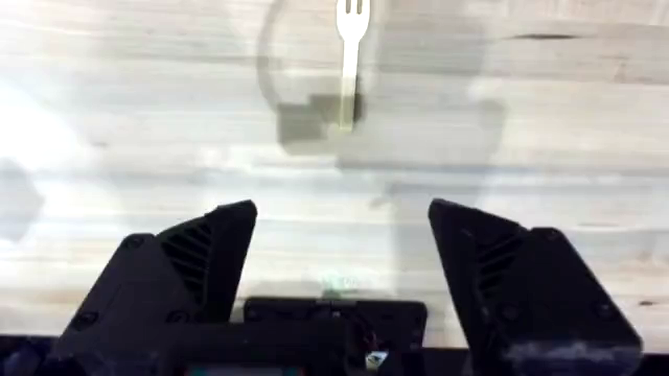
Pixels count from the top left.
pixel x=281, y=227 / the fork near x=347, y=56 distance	0.175 meters
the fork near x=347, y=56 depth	0.308 meters
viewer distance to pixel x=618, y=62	0.314 meters
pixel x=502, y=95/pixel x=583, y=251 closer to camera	pixel x=502, y=95
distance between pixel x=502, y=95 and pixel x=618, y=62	0.095 meters
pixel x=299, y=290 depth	0.415 meters
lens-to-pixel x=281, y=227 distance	0.380 meters
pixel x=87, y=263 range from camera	0.398 meters
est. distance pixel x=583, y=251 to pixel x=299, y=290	0.300 meters
